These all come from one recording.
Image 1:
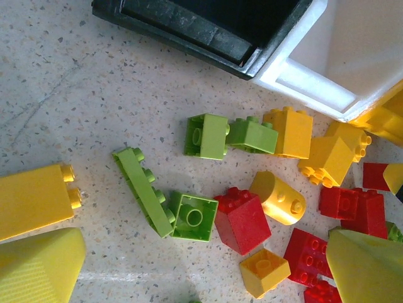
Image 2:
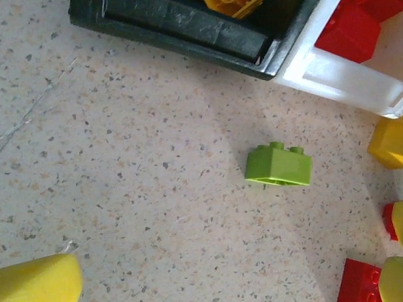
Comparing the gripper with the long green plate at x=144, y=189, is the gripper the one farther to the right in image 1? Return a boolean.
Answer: true
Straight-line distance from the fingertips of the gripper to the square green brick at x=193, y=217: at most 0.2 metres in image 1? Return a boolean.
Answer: true
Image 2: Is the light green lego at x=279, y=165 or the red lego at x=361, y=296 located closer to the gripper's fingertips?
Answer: the light green lego
